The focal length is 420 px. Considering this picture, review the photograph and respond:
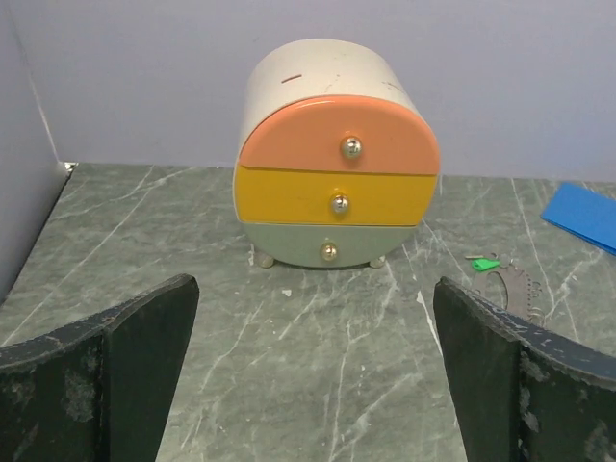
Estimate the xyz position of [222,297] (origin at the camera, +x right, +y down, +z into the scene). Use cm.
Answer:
(-10.5, 8.3, 52.2)

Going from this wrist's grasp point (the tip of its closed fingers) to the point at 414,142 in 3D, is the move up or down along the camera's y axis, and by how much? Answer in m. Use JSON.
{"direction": "up", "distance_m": 0.110}

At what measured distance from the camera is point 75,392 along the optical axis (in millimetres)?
82

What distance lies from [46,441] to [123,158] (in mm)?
690

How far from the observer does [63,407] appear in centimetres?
7.8

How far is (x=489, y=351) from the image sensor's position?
0.311ft

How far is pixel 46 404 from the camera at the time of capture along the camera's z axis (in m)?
0.074

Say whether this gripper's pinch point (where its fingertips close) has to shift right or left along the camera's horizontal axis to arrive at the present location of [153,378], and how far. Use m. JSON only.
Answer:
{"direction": "left", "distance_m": 0.044}

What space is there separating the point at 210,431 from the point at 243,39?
0.490m

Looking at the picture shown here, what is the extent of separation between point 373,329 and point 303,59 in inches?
12.96

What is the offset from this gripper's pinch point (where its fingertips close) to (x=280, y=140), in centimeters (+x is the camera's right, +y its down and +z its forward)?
(-2.8, -10.9, 26.6)

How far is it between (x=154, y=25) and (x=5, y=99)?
8.12 inches

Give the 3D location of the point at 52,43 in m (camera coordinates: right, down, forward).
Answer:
(-0.338, -0.249, 0.566)

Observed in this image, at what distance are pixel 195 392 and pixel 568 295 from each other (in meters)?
0.522

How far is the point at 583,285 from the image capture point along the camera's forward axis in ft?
1.959

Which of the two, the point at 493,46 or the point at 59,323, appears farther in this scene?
the point at 493,46

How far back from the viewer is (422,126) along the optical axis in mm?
416

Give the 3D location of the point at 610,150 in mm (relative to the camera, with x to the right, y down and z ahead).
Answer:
(586, -156, 766)

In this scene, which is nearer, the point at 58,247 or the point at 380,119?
the point at 380,119

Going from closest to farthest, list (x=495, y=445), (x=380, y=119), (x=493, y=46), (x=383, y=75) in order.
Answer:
(x=495, y=445), (x=380, y=119), (x=383, y=75), (x=493, y=46)

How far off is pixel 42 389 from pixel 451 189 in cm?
74.4

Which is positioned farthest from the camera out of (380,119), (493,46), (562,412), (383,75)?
(493,46)

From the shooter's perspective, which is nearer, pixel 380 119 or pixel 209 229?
pixel 380 119

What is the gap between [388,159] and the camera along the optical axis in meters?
0.437

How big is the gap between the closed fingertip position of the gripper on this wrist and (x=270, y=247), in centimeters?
37.2

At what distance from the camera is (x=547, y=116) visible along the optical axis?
27.64 inches

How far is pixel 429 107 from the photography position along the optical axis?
0.672 meters
